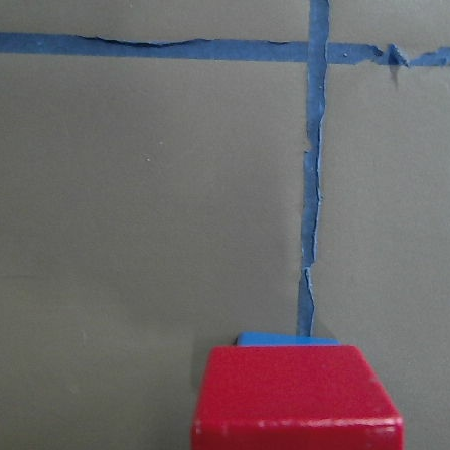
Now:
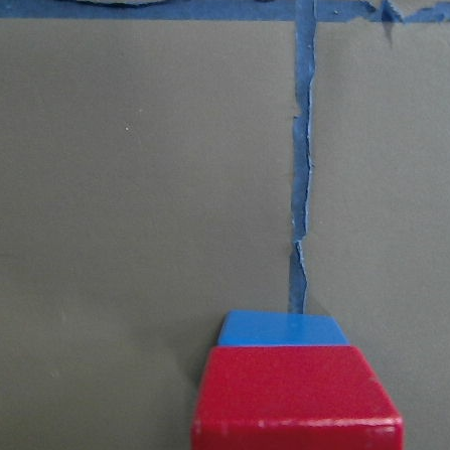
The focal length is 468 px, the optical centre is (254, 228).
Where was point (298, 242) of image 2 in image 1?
[307, 268]
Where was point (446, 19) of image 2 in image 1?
[448, 64]
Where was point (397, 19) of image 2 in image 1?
[402, 63]
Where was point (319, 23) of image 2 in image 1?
[330, 65]
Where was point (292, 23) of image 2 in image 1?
[304, 65]
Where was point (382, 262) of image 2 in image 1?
[385, 289]
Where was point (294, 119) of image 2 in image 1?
[305, 154]
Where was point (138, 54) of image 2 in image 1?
[160, 91]
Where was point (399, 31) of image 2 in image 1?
[404, 74]
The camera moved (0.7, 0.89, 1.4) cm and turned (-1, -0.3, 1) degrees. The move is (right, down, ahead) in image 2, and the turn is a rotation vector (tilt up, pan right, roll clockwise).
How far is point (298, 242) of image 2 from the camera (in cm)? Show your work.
Same point in image 1: (307, 268)
Lens distortion: small
Corrected for the turn = (307, 268) rotated by (1, 0.3, -1) degrees = (310, 259)
Parallax in y = 259 − 242 = 17 px
Pixels from centre = 259 − 228 = 31 px
Depth = (focal length × move down − pixels from centre × move ahead) ÷ parallax = (468 × 0.89 − 31 × 1.4) ÷ 17 = (416.52 − 43.4) ÷ 17 = 373.12 ÷ 17 = 21.9 cm
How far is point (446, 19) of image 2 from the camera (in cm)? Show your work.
Same point in image 1: (448, 64)
Lens distortion: small
Corrected for the turn = (448, 64) rotated by (1, 0.3, -1) degrees = (449, 51)
Parallax in y = 51 − 19 = 32 px
Pixels from centre = 51 − 228 = -177 px
Depth = (focal length × move down − pixels from centre × move ahead) ÷ parallax = (468 × 0.89 − (-177) × 1.4) ÷ 32 = (416.52 − (-247.8)) ÷ 32 = 664.32 ÷ 32 = 20.8 cm
